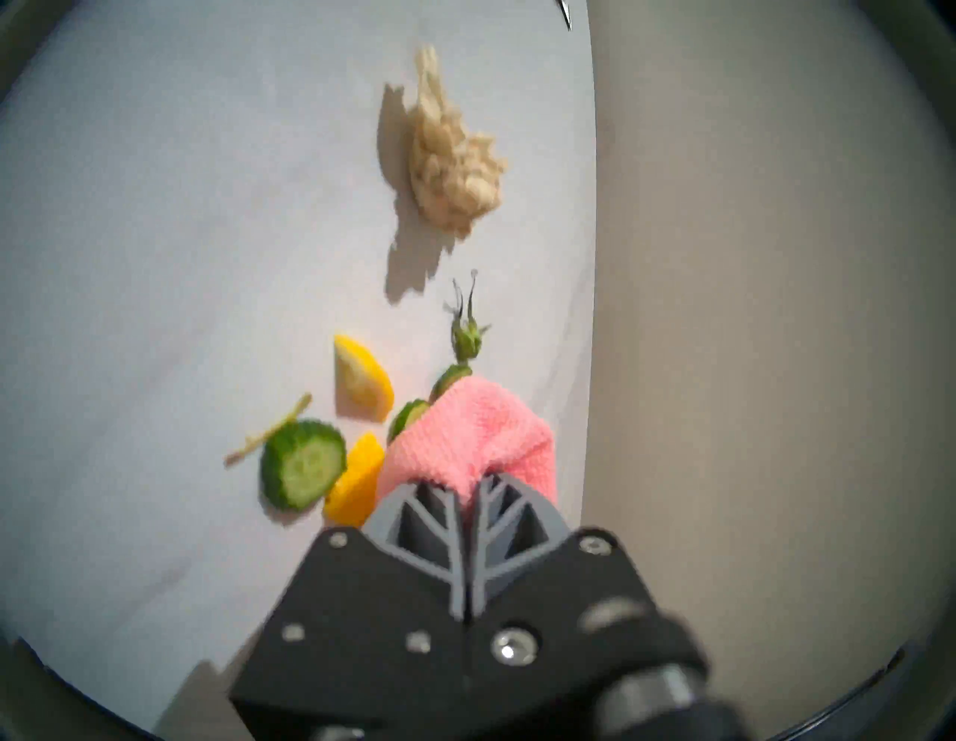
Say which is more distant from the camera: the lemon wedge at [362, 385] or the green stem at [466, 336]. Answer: The green stem, by depth.
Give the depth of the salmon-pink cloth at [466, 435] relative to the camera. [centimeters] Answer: 11.3 cm, roughly.
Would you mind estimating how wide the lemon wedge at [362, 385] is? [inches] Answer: Approximately 0.6 in.
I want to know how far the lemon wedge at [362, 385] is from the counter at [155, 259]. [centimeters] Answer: Approximately 6.8 cm.
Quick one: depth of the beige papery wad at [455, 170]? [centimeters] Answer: Estimated at 13.1 cm.
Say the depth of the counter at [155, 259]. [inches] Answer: The counter at [155, 259] sits about 2.5 in away.
